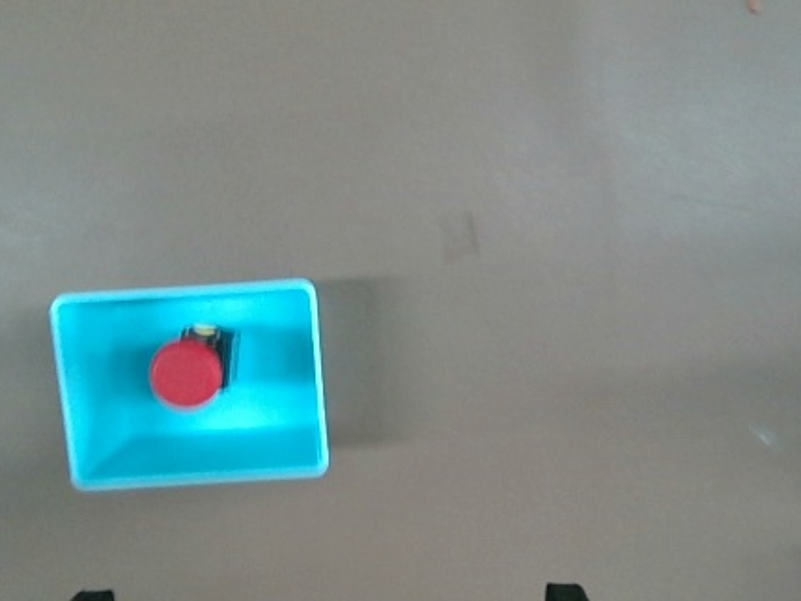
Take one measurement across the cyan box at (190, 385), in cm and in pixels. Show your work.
True size: about 15.5 cm
Edge pixels: (61, 394), (322, 377)
Apparent size = sqrt((322 - 61)^2 + (394 - 377)^2) = 262 px
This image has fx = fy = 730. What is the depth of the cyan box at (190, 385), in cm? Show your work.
Distance from the camera = focal length * true size / apparent size = 730 * 15.5 / 262 = 43.2 cm
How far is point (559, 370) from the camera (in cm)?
47.0
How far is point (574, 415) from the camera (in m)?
0.474
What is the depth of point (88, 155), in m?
0.444
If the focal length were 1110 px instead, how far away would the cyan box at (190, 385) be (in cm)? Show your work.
Distance from the camera = focal length * true size / apparent size = 1110 * 15.5 / 262 = 65.7 cm
